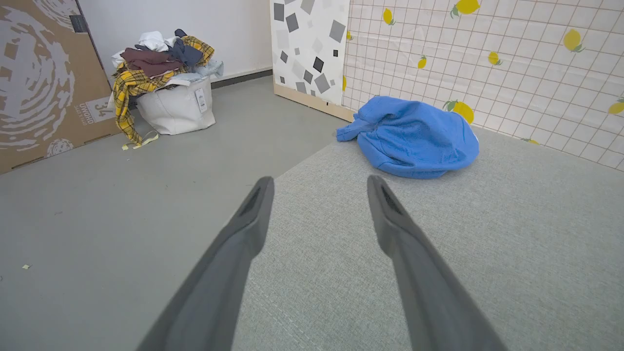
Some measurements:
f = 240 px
- Can you estimate how wide the garment actually is?
- 10.4 cm
- real length of the garment?
- 18.0 cm
- How do the cardboard panel and the garment compare, which is closer to the camera?
- the garment
- Compute the depth of the white laundry bag in camera coordinates.
- 112.3 cm
